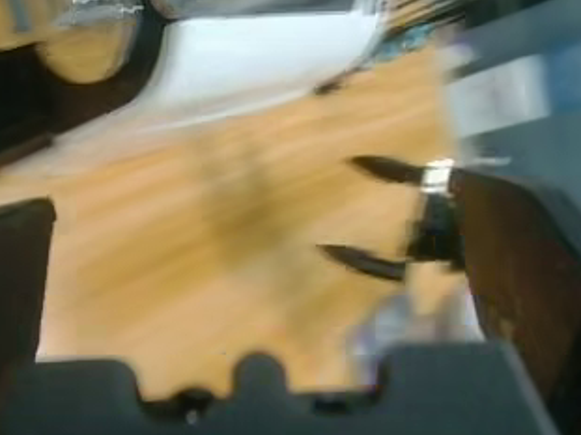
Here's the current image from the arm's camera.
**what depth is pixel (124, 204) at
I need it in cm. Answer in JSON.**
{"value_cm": 43.2}

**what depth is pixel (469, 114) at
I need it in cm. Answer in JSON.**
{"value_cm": 244.0}

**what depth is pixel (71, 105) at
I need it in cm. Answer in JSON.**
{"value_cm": 25.3}

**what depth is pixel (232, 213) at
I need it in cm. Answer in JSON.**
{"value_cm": 53.6}

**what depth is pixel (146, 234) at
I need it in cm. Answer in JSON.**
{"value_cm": 44.6}

